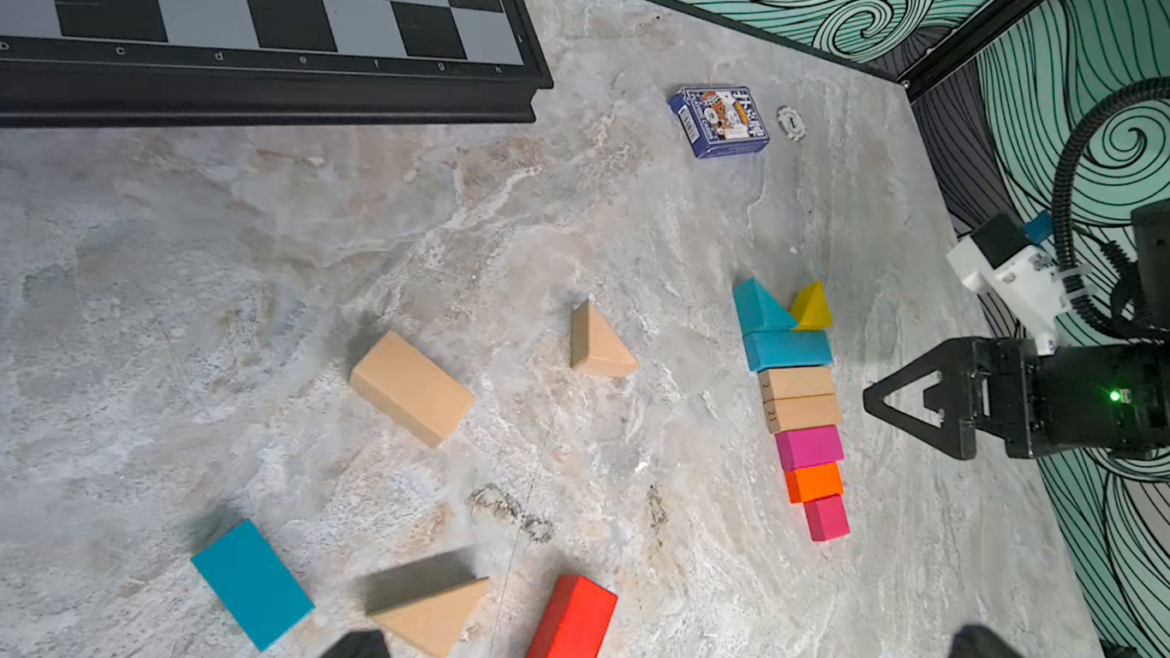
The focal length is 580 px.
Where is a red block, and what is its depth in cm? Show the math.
Pixel: (567, 638)
Opposite edges: (538, 628), (598, 653)
Apparent span = sqrt((598 - 538)**2 + (653 - 628)**2) = 65 px
Physical span ~ 3.6 cm
Distance from the camera = focal length * physical span / apparent span = 580 * 3.6 / 65 = 32.1 cm
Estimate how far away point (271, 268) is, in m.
0.321
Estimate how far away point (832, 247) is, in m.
0.594
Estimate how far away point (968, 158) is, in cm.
78.2
